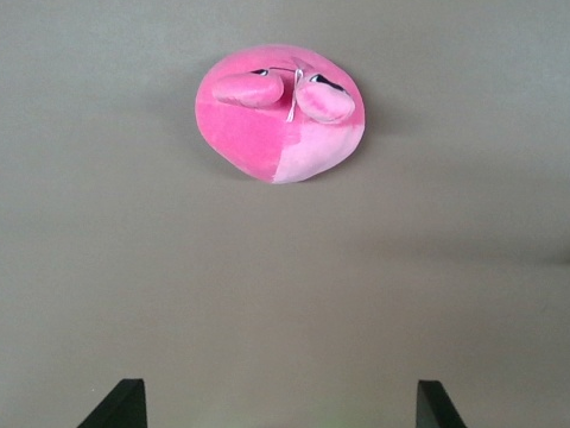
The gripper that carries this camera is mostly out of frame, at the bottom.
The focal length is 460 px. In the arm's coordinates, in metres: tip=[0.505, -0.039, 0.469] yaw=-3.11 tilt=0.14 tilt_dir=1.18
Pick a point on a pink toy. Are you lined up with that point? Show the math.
Pink toy: at (279, 111)
Where the gripper would land: (323, 208)
Offset right in the image ~ -0.034 m
Offset up in the image ~ 0.117 m
Image right, in the arm's axes = (cos(yaw), sin(yaw)) = (cos(-3.11), sin(-3.11)) = (-1.000, -0.032)
Image up, in the arm's axes = (-sin(yaw), cos(yaw)) = (0.032, -1.000)
Move = offset right * image right + offset up * image up = -0.034 * (-1.000, -0.032) + 0.117 * (0.032, -1.000) = (0.038, -0.116) m
Target = tip + move = (0.505, -0.039) + (0.038, -0.116) = (0.543, -0.155) m
Length of the move = sqrt(0.038**2 + (-0.116)**2) = 0.122 m
Lined up (within 0.02 m)? 0.122 >= 0.02, so no
